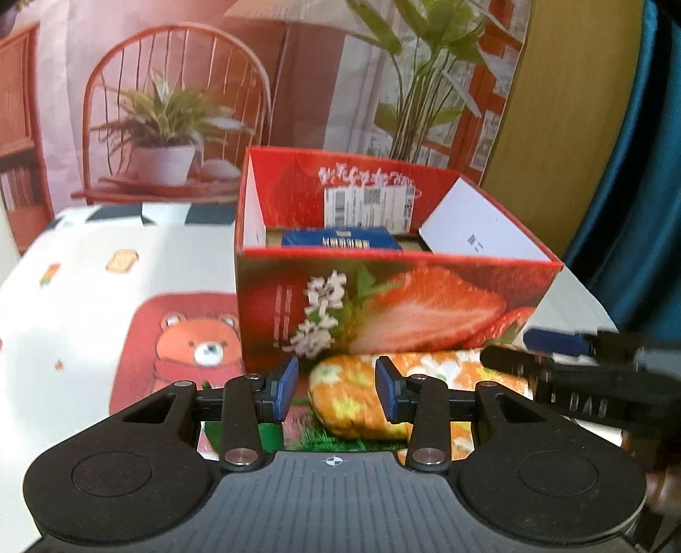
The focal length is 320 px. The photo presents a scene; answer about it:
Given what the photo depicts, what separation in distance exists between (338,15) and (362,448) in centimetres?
63.2

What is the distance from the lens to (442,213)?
1.413 ft

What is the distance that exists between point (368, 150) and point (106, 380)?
60.1 centimetres

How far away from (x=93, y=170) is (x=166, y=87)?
0.24 m

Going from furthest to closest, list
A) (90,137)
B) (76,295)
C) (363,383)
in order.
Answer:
(90,137)
(76,295)
(363,383)

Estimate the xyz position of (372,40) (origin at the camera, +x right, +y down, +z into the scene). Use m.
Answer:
(0.069, -0.453, 0.454)

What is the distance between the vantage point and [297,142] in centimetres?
58.0

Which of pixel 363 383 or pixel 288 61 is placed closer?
pixel 363 383

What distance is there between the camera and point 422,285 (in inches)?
9.11

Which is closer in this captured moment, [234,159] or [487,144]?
[234,159]

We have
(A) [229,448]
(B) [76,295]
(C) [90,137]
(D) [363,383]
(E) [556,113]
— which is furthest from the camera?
(E) [556,113]

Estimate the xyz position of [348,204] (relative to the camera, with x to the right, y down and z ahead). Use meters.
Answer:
(0.017, -0.110, 0.416)

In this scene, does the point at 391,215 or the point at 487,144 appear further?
the point at 487,144

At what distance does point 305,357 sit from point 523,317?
233 mm

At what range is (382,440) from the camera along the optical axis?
20.6 centimetres

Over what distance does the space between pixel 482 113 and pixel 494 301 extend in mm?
531

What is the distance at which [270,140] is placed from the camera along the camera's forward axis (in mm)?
564

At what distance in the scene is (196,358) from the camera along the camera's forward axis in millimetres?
263

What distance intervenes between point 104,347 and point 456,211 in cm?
45.5

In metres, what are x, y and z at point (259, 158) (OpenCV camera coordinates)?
(-0.091, -0.154, 0.353)

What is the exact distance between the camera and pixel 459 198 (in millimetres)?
411

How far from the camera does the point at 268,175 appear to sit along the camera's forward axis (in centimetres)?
37.0

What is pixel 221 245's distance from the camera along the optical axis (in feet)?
1.32
